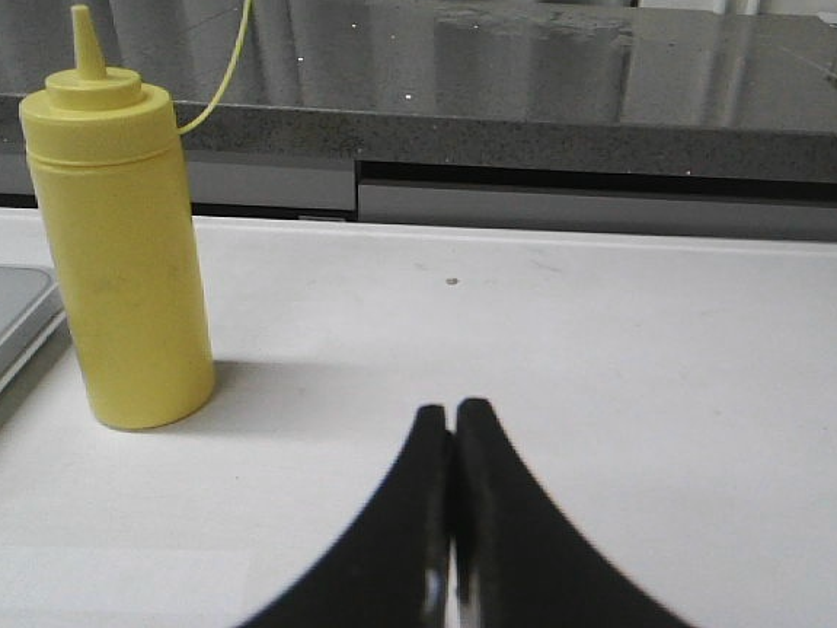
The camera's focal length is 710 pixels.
Are the parallel jaws to the left of the scale at (28, 314)?
[1] No [2] Yes
1
If you start at the scale at (28, 314) and move toward the bottle in the picture, do you go down or up?
[1] down [2] up
2
Would moving right or moving left take the gripper away from the bottle?
[1] right [2] left
1
